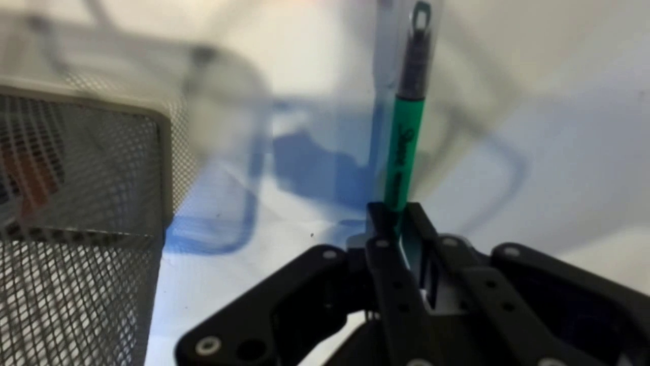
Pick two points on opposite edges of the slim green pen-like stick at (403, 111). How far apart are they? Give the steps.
True size: about 1.1 cm
Edge pixels: (393, 110), (422, 114)
Apparent size = sqrt((422 - 393)^2 + (114 - 110)^2) = 29 px
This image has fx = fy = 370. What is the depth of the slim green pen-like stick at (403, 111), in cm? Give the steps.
Depth = focal length * true size / apparent size = 370 * 1.1 / 29 = 14.0 cm
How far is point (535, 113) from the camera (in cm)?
15.4
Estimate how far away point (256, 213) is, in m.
0.173
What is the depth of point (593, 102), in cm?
15.3
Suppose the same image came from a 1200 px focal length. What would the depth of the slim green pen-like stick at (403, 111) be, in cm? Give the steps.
Depth = focal length * true size / apparent size = 1200 * 1.1 / 29 = 45.5 cm
